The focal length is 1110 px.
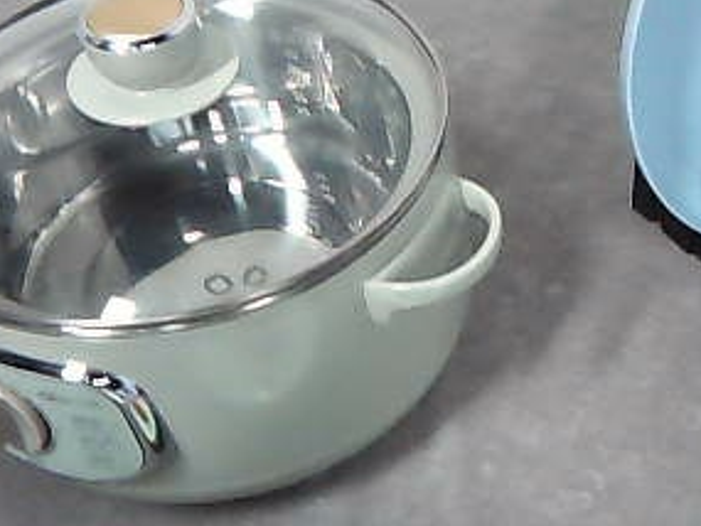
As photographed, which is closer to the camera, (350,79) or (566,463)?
(566,463)

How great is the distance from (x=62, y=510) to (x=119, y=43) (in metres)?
0.221

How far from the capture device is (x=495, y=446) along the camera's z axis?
52.7 cm

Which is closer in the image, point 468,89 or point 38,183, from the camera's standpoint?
point 38,183

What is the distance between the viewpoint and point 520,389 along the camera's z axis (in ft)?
1.801

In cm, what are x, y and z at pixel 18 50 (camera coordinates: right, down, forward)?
(-15.4, -9.9, 56.0)

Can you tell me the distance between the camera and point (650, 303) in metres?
0.576

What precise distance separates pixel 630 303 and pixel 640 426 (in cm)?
8.0

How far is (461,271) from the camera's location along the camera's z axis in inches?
17.59

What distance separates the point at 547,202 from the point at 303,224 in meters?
0.144

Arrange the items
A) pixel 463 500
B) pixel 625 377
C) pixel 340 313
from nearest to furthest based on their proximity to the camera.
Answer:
pixel 340 313 → pixel 463 500 → pixel 625 377

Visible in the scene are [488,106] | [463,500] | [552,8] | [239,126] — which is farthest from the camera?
[552,8]

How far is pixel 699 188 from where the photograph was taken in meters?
0.563

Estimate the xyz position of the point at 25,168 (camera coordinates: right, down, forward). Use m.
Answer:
(-0.152, -0.044, 0.563)

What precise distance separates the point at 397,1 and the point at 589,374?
35.7 centimetres

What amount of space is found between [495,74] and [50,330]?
390 millimetres

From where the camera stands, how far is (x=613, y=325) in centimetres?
56.9

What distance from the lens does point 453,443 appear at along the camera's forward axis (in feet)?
1.745

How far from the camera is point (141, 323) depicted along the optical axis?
1.400 ft

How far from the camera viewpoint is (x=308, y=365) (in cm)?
45.0

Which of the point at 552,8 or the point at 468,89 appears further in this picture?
the point at 552,8

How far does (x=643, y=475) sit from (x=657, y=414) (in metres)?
0.037

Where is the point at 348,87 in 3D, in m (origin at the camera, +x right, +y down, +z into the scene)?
(-0.001, -0.086, 0.559)
